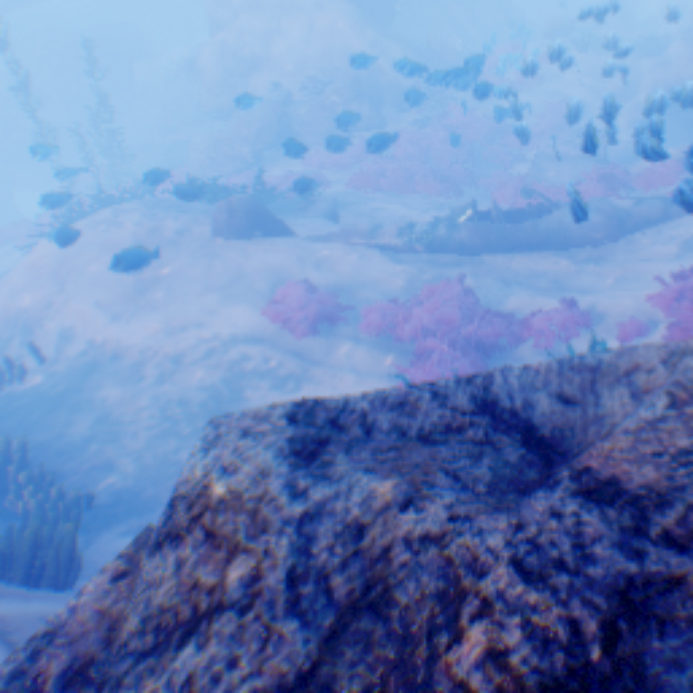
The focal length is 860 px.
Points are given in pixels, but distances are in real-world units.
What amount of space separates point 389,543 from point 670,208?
591 inches

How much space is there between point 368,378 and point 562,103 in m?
19.4

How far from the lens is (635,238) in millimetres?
16395

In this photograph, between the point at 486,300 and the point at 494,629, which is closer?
the point at 494,629

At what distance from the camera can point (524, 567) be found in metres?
3.37

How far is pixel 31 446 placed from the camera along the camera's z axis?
1488 cm

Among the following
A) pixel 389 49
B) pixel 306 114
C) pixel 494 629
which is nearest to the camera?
pixel 494 629

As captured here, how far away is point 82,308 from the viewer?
60.8 ft

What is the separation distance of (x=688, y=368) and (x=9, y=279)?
1933cm

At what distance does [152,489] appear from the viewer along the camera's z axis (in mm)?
13258

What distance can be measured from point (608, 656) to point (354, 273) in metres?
14.6

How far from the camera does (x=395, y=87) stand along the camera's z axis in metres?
30.5

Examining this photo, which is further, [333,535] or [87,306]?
[87,306]

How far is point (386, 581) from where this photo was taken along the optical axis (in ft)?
11.7

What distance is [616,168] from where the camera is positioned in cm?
2006

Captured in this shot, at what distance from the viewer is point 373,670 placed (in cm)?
350

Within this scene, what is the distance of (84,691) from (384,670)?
1382 millimetres

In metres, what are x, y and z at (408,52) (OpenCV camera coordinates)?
(2.45, -11.53, 32.16)

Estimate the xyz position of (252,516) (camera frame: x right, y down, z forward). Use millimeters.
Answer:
(-362, 671, 4018)

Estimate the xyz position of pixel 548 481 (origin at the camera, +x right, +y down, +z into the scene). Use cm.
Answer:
(86, 53, 370)

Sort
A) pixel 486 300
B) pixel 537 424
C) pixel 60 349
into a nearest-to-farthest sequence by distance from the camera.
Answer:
pixel 537 424 < pixel 486 300 < pixel 60 349

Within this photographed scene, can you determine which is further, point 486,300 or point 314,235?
point 314,235

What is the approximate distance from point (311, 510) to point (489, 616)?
928 millimetres
